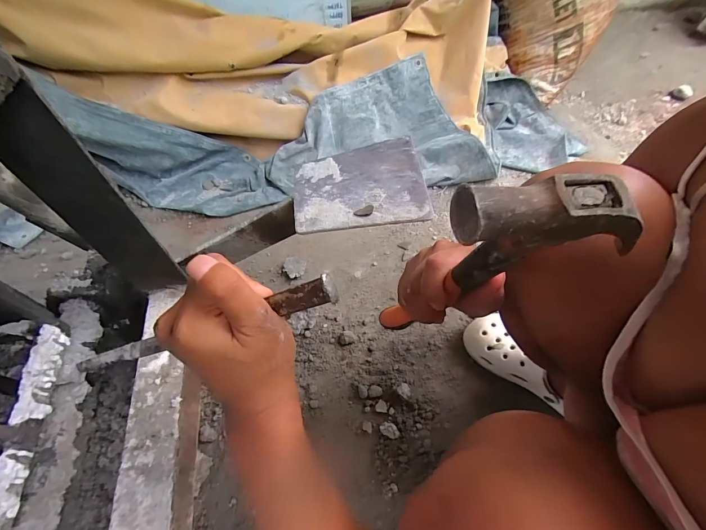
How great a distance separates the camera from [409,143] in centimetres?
40.7

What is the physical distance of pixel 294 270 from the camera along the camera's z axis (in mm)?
702

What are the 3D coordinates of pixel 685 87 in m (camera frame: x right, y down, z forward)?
(1.114, -0.593, 1.110)

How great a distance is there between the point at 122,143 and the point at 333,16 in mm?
613

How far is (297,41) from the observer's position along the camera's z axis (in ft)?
2.610

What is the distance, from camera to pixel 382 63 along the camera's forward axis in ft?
2.807

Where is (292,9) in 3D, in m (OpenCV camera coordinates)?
(-0.153, -0.647, 0.841)

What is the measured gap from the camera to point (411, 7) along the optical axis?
85.2 cm

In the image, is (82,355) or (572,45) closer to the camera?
(82,355)

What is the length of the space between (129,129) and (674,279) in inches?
38.17

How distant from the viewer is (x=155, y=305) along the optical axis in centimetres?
40.1

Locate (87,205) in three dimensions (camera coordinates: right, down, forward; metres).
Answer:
(-0.237, -0.053, 0.295)

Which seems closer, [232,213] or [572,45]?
[232,213]

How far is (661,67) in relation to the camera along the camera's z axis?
120.1 cm

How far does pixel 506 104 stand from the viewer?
0.985m

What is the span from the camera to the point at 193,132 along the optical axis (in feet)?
2.647

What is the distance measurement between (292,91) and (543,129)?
2.255ft

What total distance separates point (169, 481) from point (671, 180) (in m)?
0.475

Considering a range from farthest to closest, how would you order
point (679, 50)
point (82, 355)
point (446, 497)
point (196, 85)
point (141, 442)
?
point (679, 50) > point (196, 85) > point (82, 355) > point (141, 442) > point (446, 497)

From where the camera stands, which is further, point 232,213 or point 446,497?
point 232,213

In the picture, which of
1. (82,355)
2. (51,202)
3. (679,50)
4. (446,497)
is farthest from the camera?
(679,50)

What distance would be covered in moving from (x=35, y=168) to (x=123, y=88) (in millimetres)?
666

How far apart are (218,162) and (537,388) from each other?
34.03 inches
